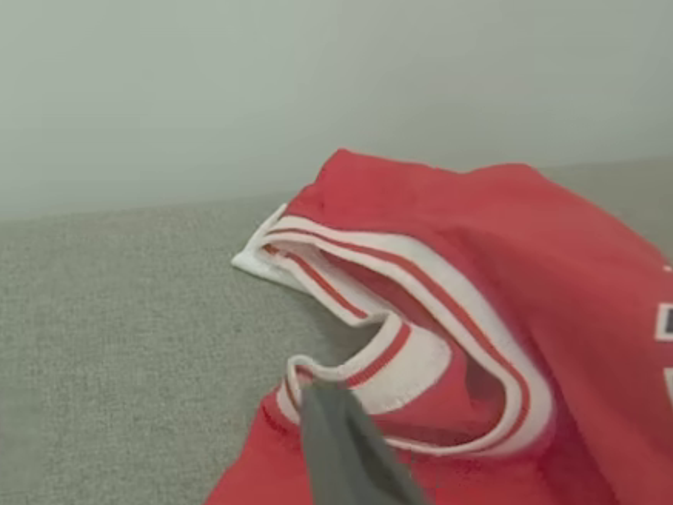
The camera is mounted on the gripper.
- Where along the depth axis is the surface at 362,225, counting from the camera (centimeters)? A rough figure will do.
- I'd estimate 29 cm.
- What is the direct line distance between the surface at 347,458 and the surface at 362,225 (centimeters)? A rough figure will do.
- I'd say 20 cm.
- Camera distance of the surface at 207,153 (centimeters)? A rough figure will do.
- The surface at 207,153 sits about 50 cm away.
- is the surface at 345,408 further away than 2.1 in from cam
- yes
